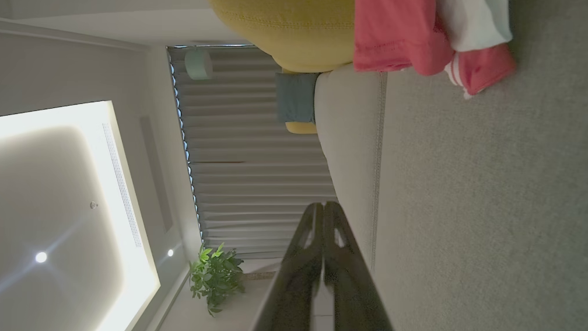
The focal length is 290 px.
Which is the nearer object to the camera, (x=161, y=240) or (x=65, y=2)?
(x=65, y=2)

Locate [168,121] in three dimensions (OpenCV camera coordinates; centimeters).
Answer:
(-153.5, -53.2, 375.5)

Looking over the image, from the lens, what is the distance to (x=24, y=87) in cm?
212.8

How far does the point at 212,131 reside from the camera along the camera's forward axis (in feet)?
12.774

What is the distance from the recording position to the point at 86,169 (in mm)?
2512

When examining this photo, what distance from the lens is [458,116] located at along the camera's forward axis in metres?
0.192

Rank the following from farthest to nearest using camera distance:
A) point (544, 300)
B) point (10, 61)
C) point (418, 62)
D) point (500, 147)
point (10, 61), point (418, 62), point (500, 147), point (544, 300)

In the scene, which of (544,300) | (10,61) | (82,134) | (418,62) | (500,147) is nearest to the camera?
(544,300)

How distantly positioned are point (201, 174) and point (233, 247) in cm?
116.8

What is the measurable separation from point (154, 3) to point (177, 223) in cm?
295.0

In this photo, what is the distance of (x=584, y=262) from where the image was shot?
105 millimetres

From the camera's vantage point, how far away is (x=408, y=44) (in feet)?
0.612

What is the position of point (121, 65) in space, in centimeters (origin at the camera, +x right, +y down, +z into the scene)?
(-176.1, -102.0, 316.5)

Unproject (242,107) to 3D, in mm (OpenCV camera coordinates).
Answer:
(-641, -737, 3819)

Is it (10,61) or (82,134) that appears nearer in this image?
(10,61)

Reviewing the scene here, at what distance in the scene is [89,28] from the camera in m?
2.294

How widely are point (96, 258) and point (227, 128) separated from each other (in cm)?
206.0

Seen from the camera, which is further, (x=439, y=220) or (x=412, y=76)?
(x=412, y=76)

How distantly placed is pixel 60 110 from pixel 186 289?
248.6cm

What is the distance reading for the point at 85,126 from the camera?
2.539 metres

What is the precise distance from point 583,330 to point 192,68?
367.3 cm

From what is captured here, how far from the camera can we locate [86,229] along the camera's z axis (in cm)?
241.2

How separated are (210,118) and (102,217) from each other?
5.676 feet
